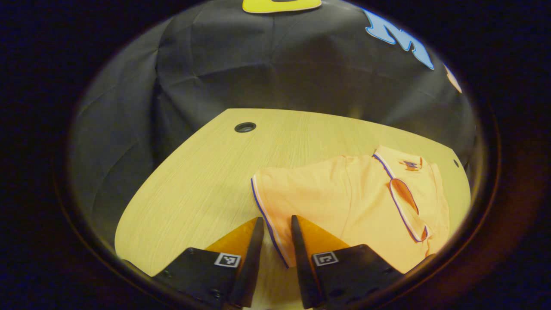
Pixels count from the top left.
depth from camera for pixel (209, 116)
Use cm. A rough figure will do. The camera is 50 centimeters from pixel (209, 116).
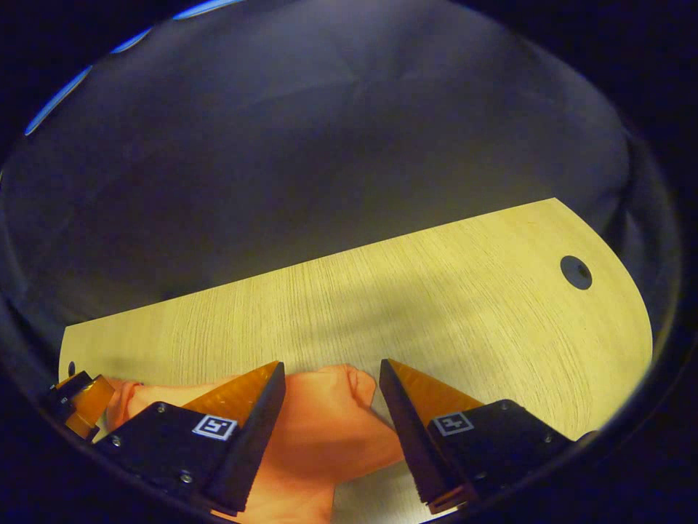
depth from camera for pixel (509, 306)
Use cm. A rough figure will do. The camera is 21 centimeters from pixel (509, 306).
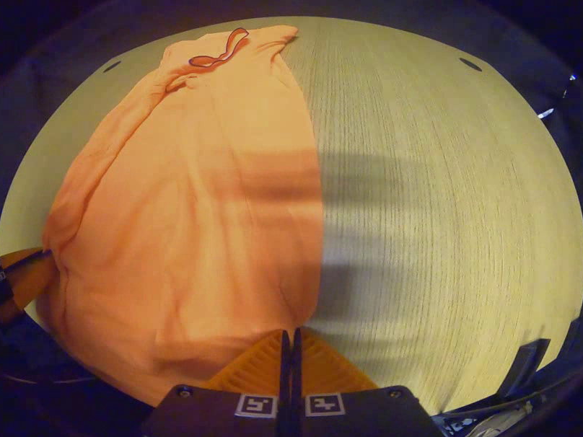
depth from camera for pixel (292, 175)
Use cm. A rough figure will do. The camera is 16 centimeters from pixel (292, 175).
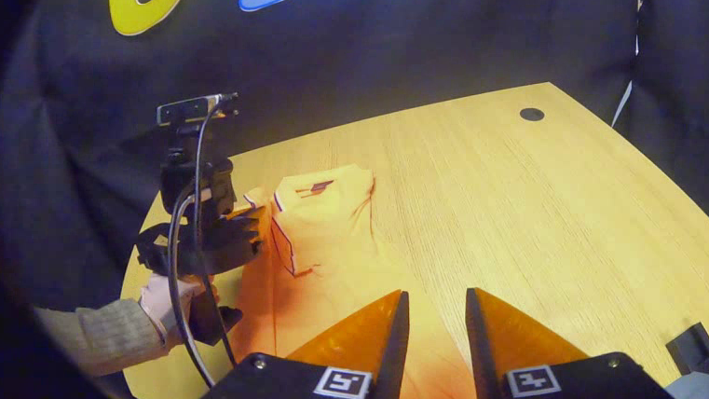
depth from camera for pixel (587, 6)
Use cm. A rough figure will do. The camera is 39 centimeters from pixel (587, 6).
